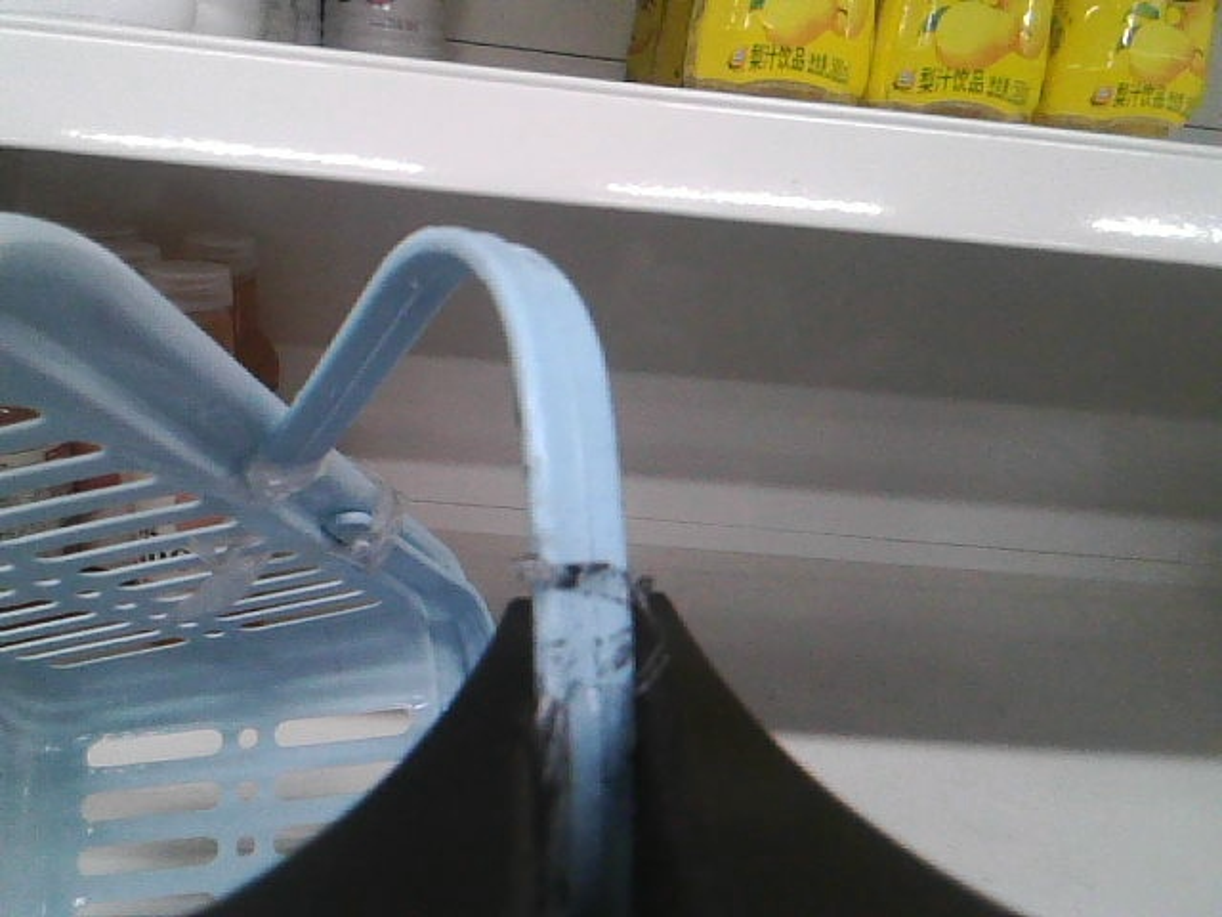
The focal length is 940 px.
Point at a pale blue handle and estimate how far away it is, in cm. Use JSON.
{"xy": [583, 619], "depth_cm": 8.7}
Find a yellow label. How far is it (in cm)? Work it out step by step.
Pixel: (804, 48)
Endpoints: (688, 50), (869, 50)
Span in pixels = 869 - 688 = 181 px
Actual span: about 6.5 cm
Distance from the camera = focal length * actual span / span in pixels = 940 * 6.5 / 181 = 33.8 cm
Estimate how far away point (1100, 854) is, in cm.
43.2
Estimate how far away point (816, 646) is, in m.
0.57
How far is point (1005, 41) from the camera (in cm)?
31.7
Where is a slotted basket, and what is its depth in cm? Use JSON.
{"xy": [235, 631], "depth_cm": 28.6}
